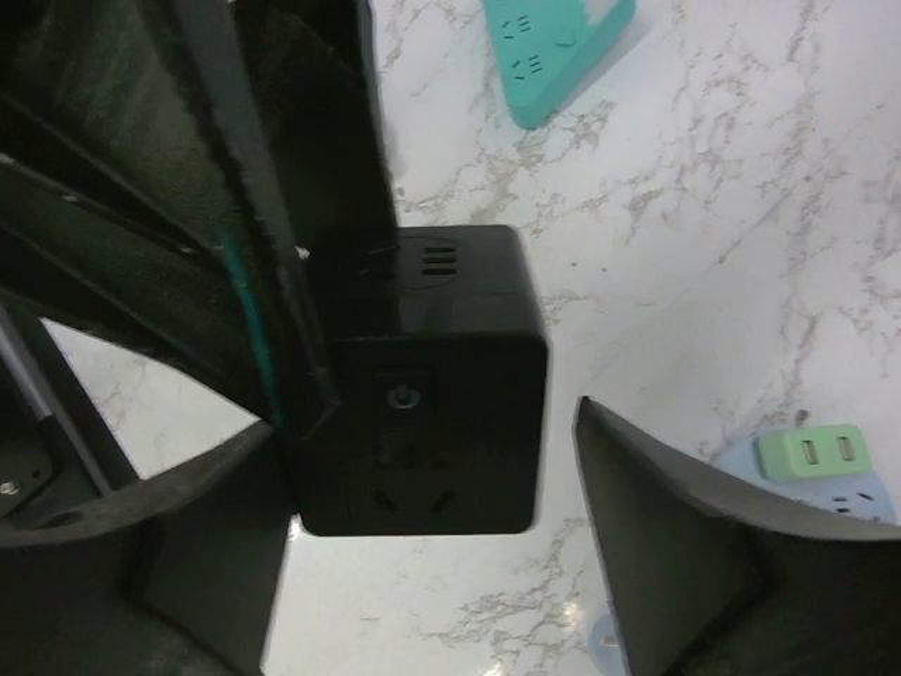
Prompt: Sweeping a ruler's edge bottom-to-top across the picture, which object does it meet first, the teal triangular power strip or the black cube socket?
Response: The black cube socket.

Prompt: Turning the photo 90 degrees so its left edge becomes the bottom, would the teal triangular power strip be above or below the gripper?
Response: Above.

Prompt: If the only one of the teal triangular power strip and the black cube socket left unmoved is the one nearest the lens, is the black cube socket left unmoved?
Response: Yes.

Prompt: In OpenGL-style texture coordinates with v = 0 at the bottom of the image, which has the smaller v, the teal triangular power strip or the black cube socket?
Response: The black cube socket.

